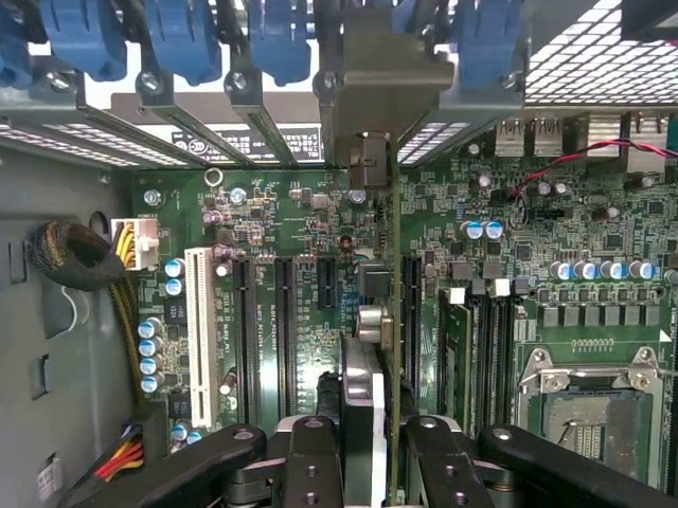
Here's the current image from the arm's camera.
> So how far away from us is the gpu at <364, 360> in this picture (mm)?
The depth of the gpu at <364, 360> is 131 millimetres.
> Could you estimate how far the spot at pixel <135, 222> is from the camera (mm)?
From where the picture was taken, the spot at pixel <135, 222> is about 181 millimetres away.
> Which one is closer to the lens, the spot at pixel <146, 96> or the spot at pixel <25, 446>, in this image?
Of the two, the spot at pixel <146, 96> and the spot at pixel <25, 446>, the one nearest the camera is the spot at pixel <146, 96>.
